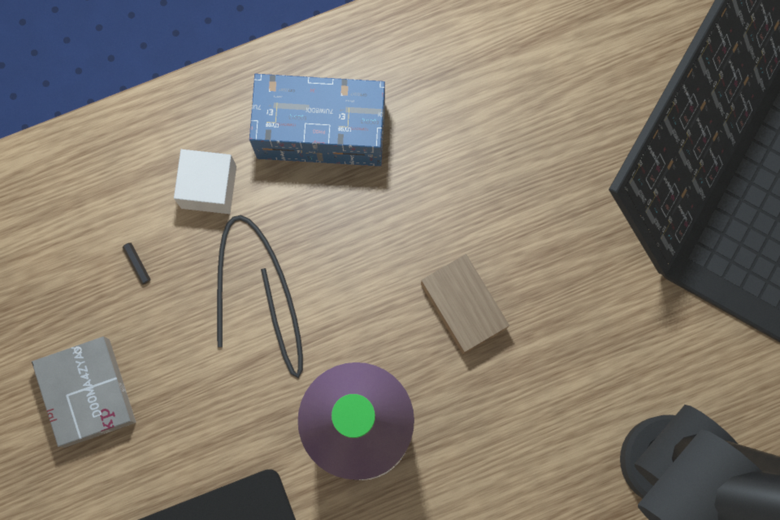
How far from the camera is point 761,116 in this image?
4.180ft

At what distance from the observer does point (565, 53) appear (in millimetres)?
1297

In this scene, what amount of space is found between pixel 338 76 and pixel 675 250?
0.361 meters

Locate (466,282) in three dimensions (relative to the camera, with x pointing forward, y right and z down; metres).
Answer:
(1.231, 0.071, 0.021)

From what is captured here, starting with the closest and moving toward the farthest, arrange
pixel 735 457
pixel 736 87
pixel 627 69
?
pixel 735 457
pixel 736 87
pixel 627 69

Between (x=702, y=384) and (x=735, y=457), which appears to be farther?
(x=702, y=384)

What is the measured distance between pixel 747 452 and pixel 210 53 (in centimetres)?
145.9

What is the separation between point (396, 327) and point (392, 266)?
0.193 feet

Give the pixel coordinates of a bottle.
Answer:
(356, 421)

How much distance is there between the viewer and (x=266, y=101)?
3.977ft

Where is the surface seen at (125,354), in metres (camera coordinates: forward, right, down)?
(1.249, -0.247, 0.088)

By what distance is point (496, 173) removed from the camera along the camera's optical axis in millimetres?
1277

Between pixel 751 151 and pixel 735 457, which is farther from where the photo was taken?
pixel 751 151

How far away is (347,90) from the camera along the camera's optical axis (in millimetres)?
1214

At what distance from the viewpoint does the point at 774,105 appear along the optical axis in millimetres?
1275

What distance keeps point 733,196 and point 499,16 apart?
0.283 m

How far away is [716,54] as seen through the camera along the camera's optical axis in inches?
44.97

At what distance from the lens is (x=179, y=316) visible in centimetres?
125.5
